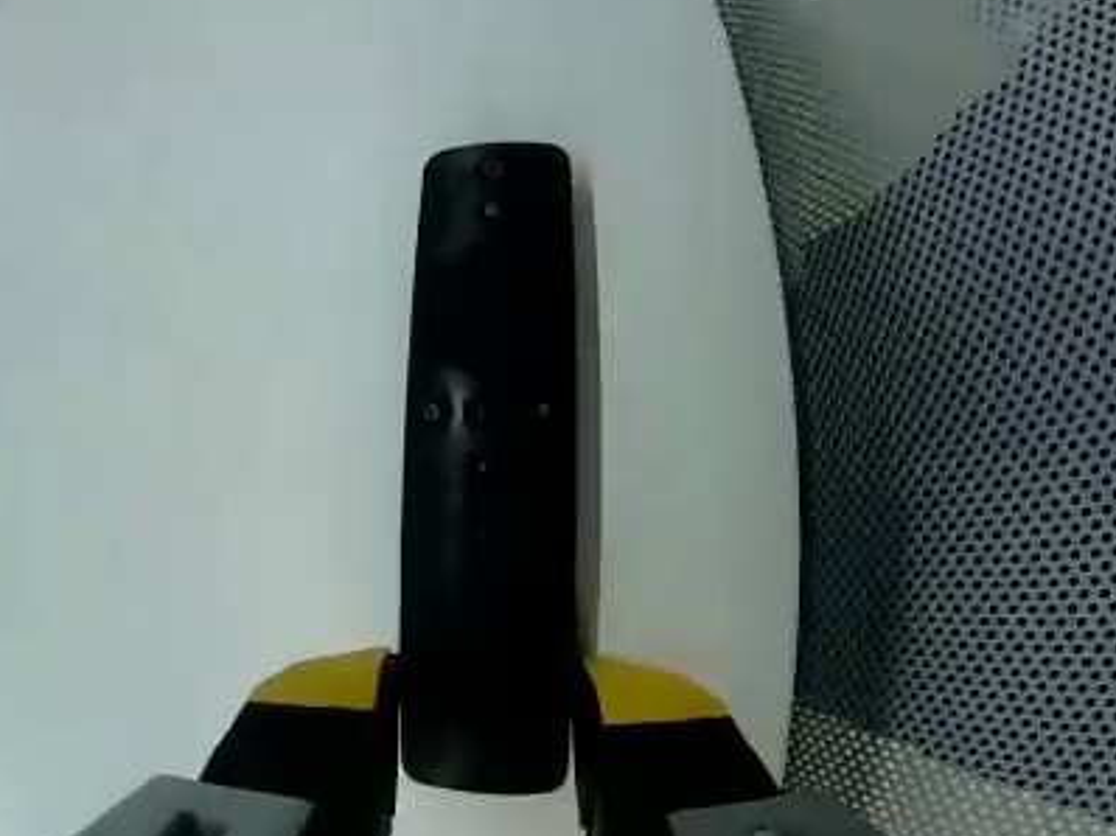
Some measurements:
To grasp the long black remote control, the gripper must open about 3.4 cm.
